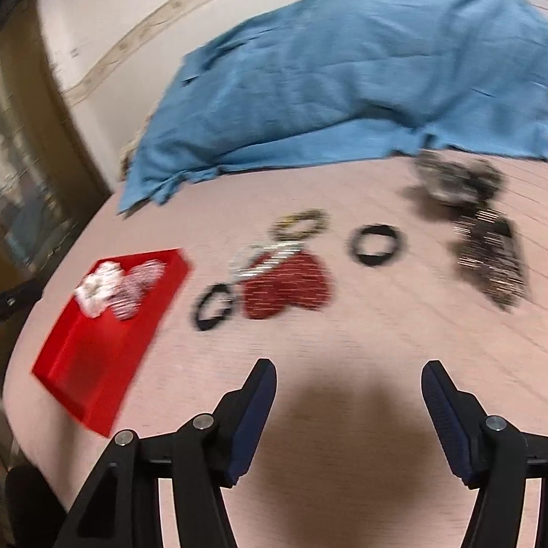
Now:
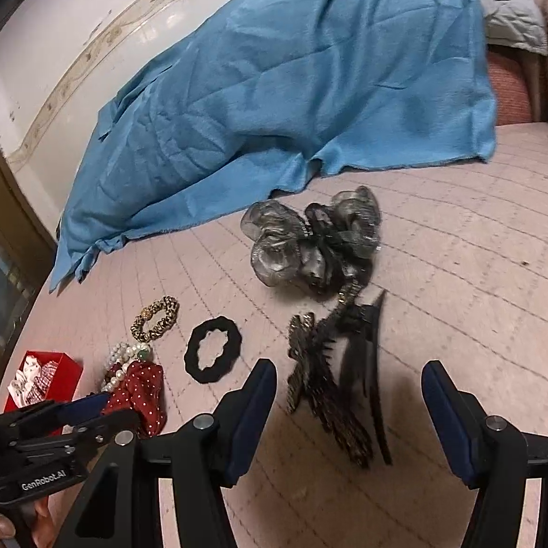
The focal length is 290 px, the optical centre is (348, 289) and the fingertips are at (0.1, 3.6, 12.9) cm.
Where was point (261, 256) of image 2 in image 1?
[436, 185]
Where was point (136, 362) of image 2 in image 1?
[286, 253]
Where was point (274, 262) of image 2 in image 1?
[444, 189]
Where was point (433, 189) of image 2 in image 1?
[514, 171]
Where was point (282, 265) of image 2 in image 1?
[454, 193]
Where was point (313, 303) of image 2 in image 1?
[457, 221]
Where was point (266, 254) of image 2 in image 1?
[443, 184]
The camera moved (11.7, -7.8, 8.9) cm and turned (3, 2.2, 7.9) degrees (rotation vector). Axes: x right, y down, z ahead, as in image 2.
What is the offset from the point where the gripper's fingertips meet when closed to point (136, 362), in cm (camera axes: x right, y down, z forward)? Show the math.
Match in image 1: (286, 253)
Lens distortion: too large to triangulate
Estimated depth ≈ 19.0 cm
Right of the camera ≈ -17.9 cm
Down from the camera ≈ 6.2 cm
Offset = (right, down, depth) − fingertips = (-17.9, 6.2, 19.0) − (0.1, 3.6, 12.9) = (-18.0, 2.6, 6.1) cm
Between the fingers? no
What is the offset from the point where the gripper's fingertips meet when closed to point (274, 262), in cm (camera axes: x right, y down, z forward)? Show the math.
Match in image 1: (444, 189)
Lens distortion: too large to triangulate
Estimated depth ≈ 18.1 cm
Right of the camera ≈ -4.8 cm
Down from the camera ≈ -1.7 cm
Offset = (right, down, depth) − fingertips = (-4.8, -1.7, 18.1) − (0.1, 3.6, 12.9) = (-4.9, -5.3, 5.2) cm
Between the fingers? no
